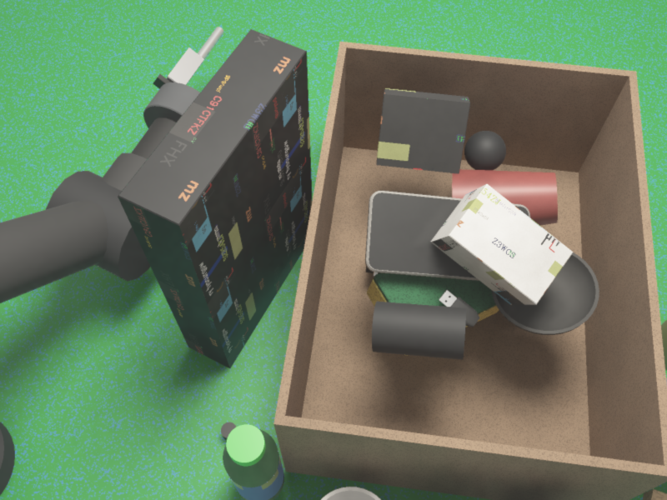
Q1. is the box @ (502, 247) further away than 36 cm from cam
Write 1 for yes and 0 for no.
A1. 1

Q2. is the spot at (199, 242) further away than 78 cm from cam
Write 1 for yes and 0 for no.
A2. 0

Q3. is the bottle @ (253, 463) further away than 32 cm from cam
Write 1 for yes and 0 for no.
A3. 1

Q4. is the ball @ (485, 151) further away than 110 cm from cam
Write 1 for yes and 0 for no.
A4. 0

Q5. is the spot at (435, 213) further away than 30 cm from cam
Write 1 for yes and 0 for no.
A5. 1

Q6. is the cylinder @ (418, 330) further away than 30 cm from cam
Write 1 for yes and 0 for no.
A6. 1

Q7. depth of the spot at (195, 174)
A7. Close to 51.0 cm.

